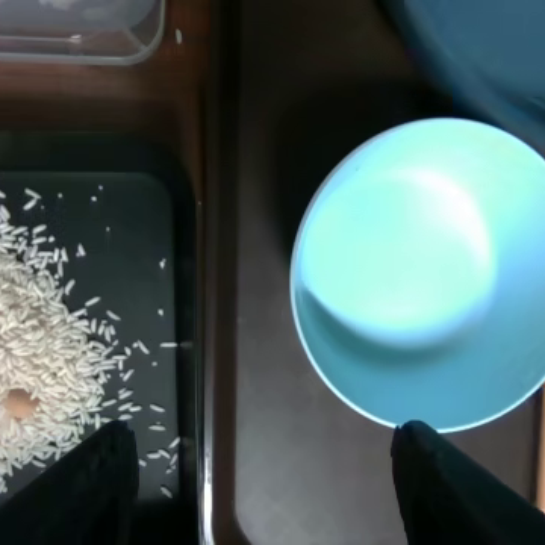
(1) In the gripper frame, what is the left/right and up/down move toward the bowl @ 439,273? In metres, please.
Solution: Right: 0.083 metres and down: 0.029 metres
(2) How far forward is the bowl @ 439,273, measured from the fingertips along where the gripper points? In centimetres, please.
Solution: Approx. 13.7 centimetres
